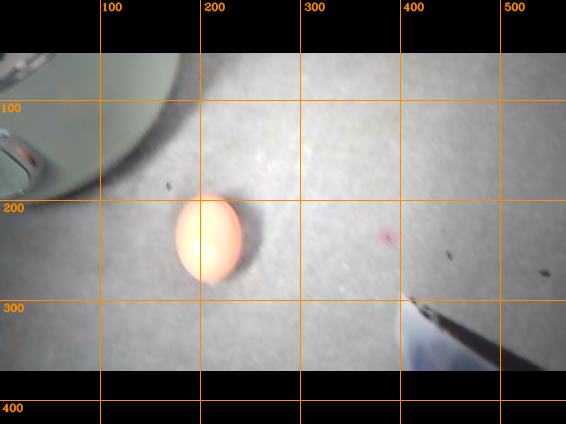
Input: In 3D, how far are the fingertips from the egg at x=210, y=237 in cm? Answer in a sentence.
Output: Distance is 23 cm.
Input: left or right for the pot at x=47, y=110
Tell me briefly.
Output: Left, judging by the image.
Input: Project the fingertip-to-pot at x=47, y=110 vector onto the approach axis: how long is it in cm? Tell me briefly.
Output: About 23 cm, forward only.
